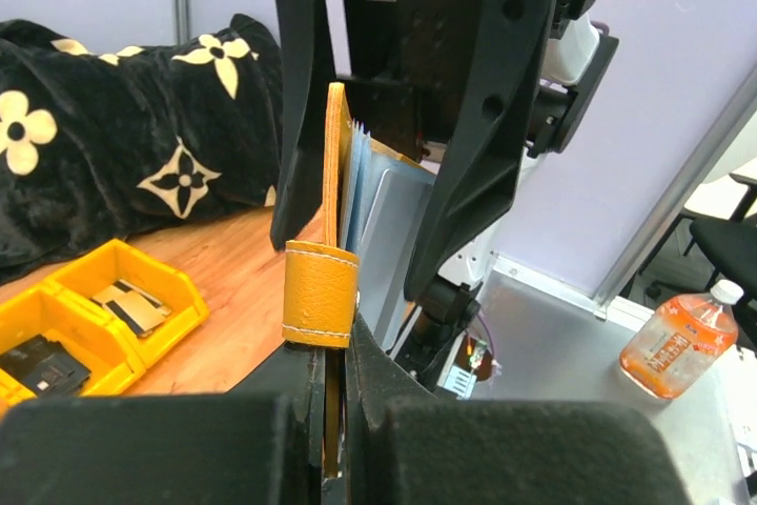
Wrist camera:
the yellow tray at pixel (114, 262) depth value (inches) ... 27
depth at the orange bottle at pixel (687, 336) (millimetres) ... 633
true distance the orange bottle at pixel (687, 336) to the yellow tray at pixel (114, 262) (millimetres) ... 839
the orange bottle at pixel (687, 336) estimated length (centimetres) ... 20
